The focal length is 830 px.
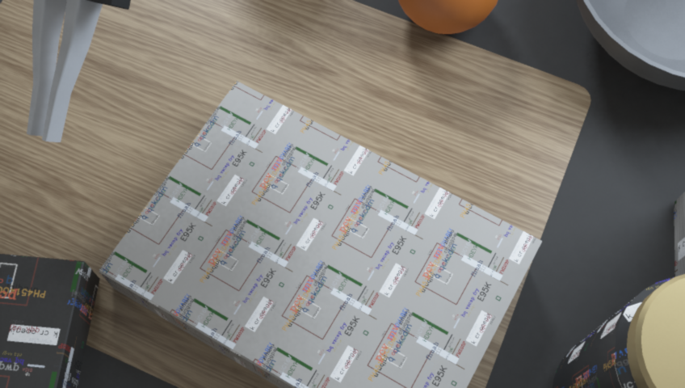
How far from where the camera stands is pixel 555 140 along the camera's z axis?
1.828ft

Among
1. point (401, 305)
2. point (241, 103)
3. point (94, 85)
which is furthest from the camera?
point (94, 85)

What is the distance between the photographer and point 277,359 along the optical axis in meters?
0.464

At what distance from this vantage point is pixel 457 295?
0.479 m

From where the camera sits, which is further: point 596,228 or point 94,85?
point 94,85

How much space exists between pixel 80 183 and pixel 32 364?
0.130 m

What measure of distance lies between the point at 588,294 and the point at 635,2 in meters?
0.222

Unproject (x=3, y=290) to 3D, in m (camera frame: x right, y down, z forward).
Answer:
(-0.194, 0.055, 0.476)

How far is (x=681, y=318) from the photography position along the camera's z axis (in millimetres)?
364

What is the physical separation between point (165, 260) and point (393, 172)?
146mm

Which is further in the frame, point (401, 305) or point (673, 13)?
point (673, 13)

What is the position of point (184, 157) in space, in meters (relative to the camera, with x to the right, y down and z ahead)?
(-0.097, -0.023, 0.511)

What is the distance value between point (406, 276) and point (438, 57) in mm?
176

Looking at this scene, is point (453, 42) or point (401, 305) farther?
point (453, 42)

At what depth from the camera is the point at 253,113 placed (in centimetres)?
52.3

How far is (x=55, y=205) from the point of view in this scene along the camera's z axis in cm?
53.6

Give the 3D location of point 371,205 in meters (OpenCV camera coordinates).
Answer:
(0.017, 0.007, 0.500)

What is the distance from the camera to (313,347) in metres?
0.467

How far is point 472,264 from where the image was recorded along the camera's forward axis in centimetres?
48.6

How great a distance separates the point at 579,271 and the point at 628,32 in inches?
7.16

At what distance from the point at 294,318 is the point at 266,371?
3.4 cm

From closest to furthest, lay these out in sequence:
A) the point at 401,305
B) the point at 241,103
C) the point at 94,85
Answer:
the point at 401,305 < the point at 241,103 < the point at 94,85

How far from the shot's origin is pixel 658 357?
357 millimetres
